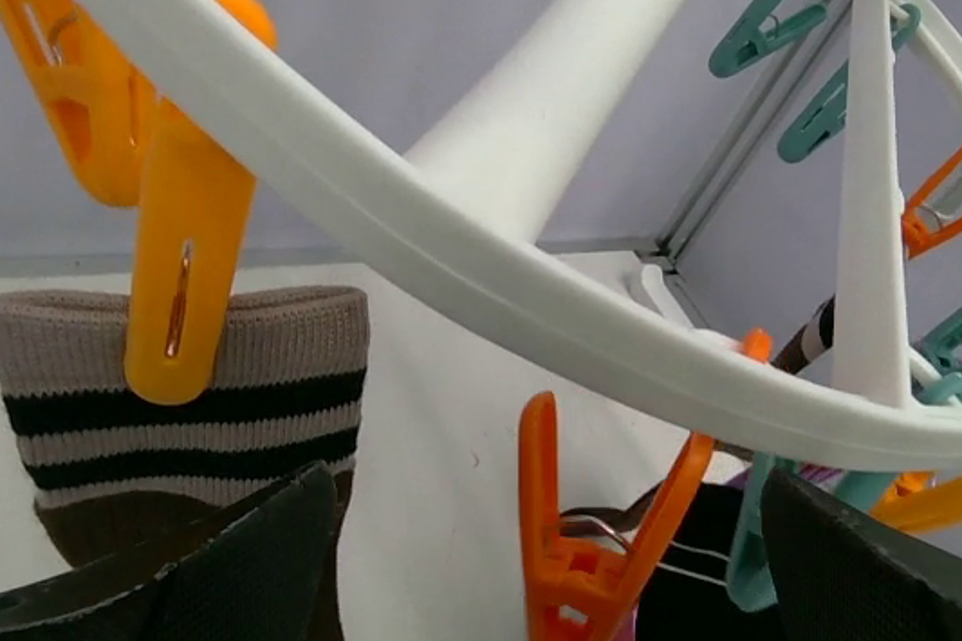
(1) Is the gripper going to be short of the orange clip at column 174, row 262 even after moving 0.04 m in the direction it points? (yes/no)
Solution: No.
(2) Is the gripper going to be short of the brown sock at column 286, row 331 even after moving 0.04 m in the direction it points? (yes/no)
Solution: No.
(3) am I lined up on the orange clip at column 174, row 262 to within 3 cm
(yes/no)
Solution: No.
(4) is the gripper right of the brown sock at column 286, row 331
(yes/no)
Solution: Yes.
